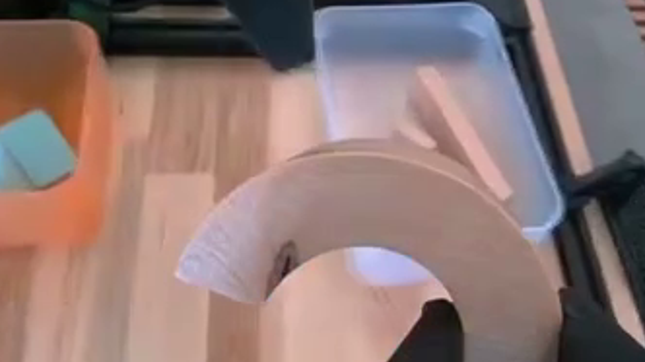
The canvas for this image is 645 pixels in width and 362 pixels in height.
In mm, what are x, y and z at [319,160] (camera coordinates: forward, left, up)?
(96, 0, 3)

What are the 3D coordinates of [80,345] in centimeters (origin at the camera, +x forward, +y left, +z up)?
(36.8, 13.2, -9.2)

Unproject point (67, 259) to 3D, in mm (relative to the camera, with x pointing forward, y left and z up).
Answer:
(398, 149, -48)

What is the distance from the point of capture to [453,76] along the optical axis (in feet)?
1.504

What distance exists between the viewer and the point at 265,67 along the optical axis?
0.489 meters

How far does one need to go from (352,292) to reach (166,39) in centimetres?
23.3

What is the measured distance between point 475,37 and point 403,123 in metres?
0.087

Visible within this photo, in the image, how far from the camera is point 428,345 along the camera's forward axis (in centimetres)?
8.2

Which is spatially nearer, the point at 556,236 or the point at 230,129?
the point at 556,236

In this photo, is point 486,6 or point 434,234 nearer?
point 434,234

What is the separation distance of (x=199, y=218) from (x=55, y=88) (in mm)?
127

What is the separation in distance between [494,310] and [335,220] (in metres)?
0.028

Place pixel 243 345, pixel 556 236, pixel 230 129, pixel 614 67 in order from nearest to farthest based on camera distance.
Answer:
pixel 243 345, pixel 556 236, pixel 230 129, pixel 614 67

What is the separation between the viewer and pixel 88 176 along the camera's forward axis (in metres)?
0.373

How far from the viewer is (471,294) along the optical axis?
94mm

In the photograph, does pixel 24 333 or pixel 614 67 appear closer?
pixel 24 333

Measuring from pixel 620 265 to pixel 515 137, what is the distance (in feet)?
0.361

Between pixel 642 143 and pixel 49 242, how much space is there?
1.475 meters

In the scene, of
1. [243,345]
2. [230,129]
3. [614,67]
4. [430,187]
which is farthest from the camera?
[614,67]

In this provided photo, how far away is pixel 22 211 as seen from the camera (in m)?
0.363

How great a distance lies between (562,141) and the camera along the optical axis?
43.6cm

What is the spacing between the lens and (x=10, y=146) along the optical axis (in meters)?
0.388

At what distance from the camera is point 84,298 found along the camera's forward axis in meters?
0.384
